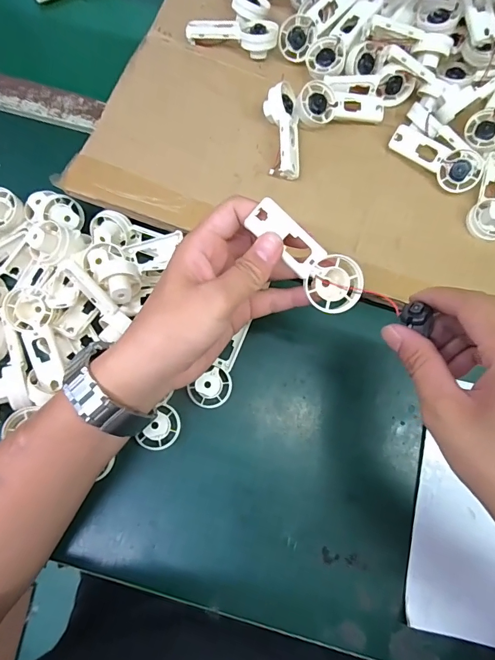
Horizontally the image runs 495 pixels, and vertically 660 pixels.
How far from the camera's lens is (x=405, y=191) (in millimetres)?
404

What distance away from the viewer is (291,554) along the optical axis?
0.34 metres

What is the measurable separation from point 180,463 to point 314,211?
0.863ft

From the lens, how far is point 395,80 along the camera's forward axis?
1.351 ft

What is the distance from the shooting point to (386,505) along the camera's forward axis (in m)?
0.35

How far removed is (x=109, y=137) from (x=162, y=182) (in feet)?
0.22

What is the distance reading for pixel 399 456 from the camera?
358mm

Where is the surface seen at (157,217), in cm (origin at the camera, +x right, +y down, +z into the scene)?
(-8.1, -10.2, 36.5)

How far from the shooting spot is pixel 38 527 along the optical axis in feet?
0.91

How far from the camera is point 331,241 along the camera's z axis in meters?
0.38

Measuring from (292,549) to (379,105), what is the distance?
1.433 ft

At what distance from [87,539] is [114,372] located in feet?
0.59

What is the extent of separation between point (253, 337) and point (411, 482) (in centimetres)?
18.9

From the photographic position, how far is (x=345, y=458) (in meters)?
0.36

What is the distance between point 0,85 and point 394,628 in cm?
66.9

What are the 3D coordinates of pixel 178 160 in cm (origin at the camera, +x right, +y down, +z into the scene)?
(-6.6, -16.3, 38.9)

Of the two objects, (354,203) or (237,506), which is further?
(354,203)

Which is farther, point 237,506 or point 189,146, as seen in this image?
point 189,146

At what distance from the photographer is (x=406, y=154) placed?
409 millimetres

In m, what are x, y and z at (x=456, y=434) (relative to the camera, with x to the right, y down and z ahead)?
(0.108, 0.054, 0.209)
